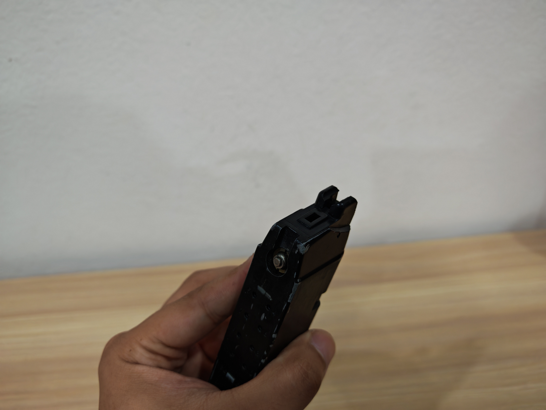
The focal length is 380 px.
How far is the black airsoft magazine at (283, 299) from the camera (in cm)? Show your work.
Edge pixels: (330, 186), (238, 385)
Actual size: about 10.0 cm
Size in pixels = sqrt((330 - 238)^2 + (385 - 186)^2) = 219 px
Distance = focal length * actual size / size in pixels = 380 * 10.0 / 219 = 17.4 cm
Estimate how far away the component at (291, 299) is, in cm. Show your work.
Edge pixels: (331, 185), (239, 385)
Actual size: about 10.1 cm
Size in pixels = sqrt((331 - 239)^2 + (385 - 185)^2) = 220 px
Distance = focal length * actual size / size in pixels = 380 * 10.1 / 220 = 17.4 cm
